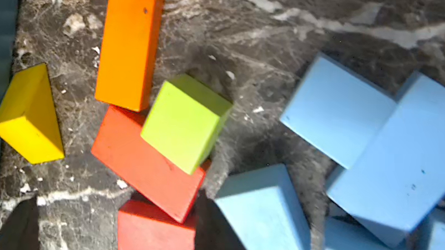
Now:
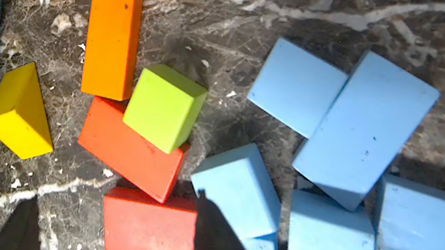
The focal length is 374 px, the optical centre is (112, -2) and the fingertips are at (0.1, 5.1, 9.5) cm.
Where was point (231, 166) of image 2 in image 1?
[260, 194]
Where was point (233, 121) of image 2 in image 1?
[260, 139]
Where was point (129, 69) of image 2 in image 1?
[147, 78]
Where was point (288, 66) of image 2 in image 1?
[328, 87]
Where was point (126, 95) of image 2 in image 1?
[144, 106]
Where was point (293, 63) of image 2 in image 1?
[333, 83]
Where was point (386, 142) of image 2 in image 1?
[436, 177]
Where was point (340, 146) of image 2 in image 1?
[384, 178]
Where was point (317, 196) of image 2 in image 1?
[352, 227]
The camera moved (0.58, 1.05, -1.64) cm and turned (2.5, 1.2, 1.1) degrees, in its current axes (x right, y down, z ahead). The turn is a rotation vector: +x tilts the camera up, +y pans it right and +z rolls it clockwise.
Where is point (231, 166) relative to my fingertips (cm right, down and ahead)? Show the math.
Match in image 1: (260, 194)
Lens distortion: small
With the camera's turn undone = (260, 194) rotated by (-2.5, -1.2, -1.1) degrees = (258, 211)
Disparity in y = 211 - 166 = 45 px
Pixels from centre = 211 - (-2) = 213 px
Depth = (focal length * move down - pixels from centre * move ahead) / disparity = (374 * 1.05 - 213 * (-1.64)) / 45 = (392.7 - (-349.32)) / 45 = 742.02 / 45 = 16.5 cm
Right of the camera: about 5.2 cm
Down from the camera: about 6.9 cm
Offset = (right, down, depth) - fingertips = (5.2, 6.9, 16.5) - (0.1, 5.1, 9.5) = (5.1, 1.8, 7.0) cm
Between the fingers? no
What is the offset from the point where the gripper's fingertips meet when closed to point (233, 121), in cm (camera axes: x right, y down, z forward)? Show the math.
Match in image 1: (260, 139)
Lens distortion: small
With the camera's turn undone = (260, 139) rotated by (-2.5, -1.2, -1.1) degrees = (256, 154)
Disparity in y = 154 - 121 = 33 px
Pixels from centre = 154 - (-2) = 156 px
Depth = (focal length * move down - pixels from centre * move ahead) / disparity = (374 * 1.05 - 156 * (-1.64)) / 33 = (392.7 - (-255.84)) / 33 = 648.54 / 33 = 19.7 cm
Right of the camera: about 6.4 cm
Down from the camera: about 6.0 cm
Offset = (right, down, depth) - fingertips = (6.4, 6.0, 19.7) - (0.1, 5.1, 9.5) = (6.3, 0.9, 10.2) cm
Between the fingers? no
